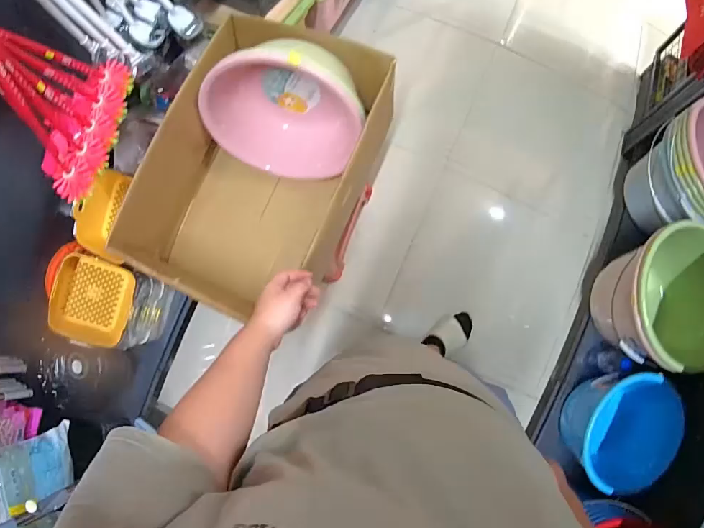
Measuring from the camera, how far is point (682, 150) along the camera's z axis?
0.92 metres

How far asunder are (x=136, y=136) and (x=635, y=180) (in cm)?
167.6

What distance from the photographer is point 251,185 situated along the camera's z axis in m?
1.07

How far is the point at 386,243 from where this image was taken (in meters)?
1.52

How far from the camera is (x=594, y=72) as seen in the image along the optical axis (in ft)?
5.39

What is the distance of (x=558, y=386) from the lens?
4.286 ft

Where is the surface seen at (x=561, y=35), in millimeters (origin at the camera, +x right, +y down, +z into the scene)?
(979, -1085, 1722)

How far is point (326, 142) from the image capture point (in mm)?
985

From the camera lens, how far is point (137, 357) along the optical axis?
1.25m

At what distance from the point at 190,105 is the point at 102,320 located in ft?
2.31

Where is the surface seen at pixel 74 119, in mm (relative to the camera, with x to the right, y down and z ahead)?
(-612, -324, 805)

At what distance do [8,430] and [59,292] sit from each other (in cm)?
41.7

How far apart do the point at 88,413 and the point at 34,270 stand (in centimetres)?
47.6

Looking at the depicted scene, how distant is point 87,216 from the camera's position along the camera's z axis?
1099mm

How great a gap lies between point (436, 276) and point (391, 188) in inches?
13.80

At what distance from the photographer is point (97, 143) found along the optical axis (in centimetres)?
82.6

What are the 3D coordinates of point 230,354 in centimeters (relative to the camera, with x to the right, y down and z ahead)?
(-14.4, 10.7, 50.7)
